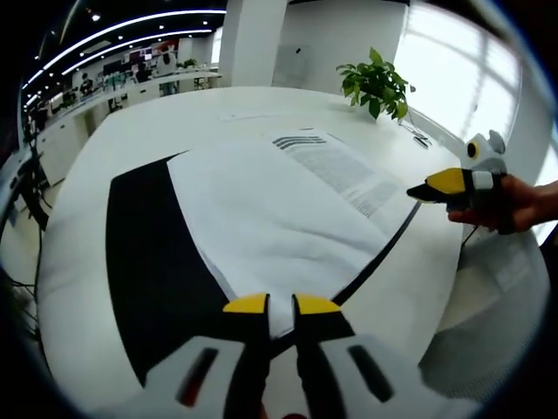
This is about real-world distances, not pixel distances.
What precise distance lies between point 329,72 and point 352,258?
3.075 metres

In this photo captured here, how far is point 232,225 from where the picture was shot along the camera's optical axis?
0.615 ft

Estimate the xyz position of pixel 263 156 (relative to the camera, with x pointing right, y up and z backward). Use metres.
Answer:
(-0.028, 0.086, -0.289)

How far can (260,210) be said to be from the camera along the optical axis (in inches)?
8.12

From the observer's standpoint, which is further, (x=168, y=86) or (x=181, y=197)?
(x=168, y=86)

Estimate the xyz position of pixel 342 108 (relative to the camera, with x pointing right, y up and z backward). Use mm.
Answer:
(310, 511, -796)

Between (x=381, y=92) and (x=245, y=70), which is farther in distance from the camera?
(x=245, y=70)

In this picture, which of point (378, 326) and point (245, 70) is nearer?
point (378, 326)

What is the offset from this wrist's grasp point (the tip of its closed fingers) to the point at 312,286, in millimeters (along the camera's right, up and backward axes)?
(24, -9, -35)

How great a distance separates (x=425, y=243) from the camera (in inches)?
8.48

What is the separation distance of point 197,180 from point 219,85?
3.092 meters

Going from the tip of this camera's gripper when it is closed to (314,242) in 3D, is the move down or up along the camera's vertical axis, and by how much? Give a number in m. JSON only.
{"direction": "up", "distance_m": 0.025}

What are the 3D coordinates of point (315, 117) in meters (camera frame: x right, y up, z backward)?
(0.112, 0.303, -0.545)

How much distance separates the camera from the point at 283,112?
0.529m

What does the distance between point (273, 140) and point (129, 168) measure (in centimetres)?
27.7

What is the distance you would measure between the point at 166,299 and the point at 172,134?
35.5cm

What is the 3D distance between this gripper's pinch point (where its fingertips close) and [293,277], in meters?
0.040

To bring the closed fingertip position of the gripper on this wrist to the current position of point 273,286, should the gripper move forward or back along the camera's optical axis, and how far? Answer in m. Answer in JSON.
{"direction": "forward", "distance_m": 0.031}

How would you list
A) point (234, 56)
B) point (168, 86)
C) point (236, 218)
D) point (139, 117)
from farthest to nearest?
point (168, 86) → point (234, 56) → point (139, 117) → point (236, 218)

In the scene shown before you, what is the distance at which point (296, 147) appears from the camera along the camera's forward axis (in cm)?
32.9

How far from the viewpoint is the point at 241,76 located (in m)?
2.193

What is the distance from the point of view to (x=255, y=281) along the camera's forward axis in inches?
5.82

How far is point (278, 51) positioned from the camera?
2.585 meters

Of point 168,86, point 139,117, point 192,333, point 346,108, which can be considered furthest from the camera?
point 168,86

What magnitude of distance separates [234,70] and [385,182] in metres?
2.775

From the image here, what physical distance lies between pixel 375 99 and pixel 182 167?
0.818m

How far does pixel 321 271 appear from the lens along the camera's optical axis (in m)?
0.161
